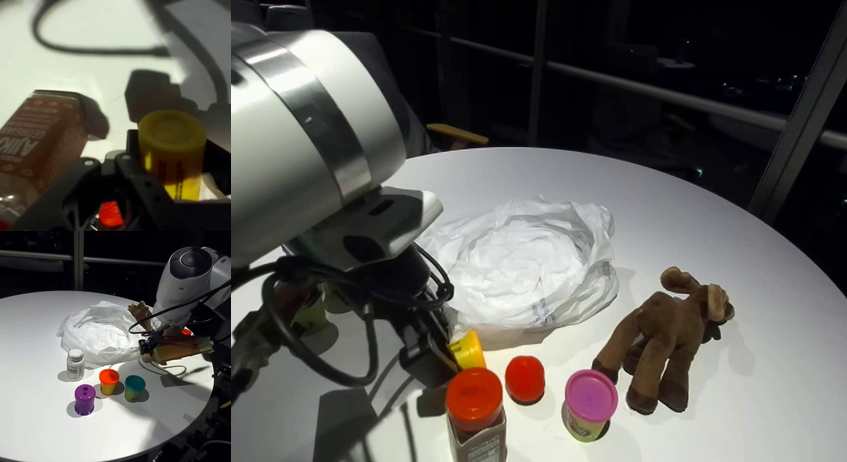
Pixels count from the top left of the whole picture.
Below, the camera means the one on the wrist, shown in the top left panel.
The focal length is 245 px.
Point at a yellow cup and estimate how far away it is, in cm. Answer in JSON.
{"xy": [174, 133], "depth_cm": 14.2}
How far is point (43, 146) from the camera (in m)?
0.144
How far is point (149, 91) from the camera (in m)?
0.161
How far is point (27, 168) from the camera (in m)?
0.133
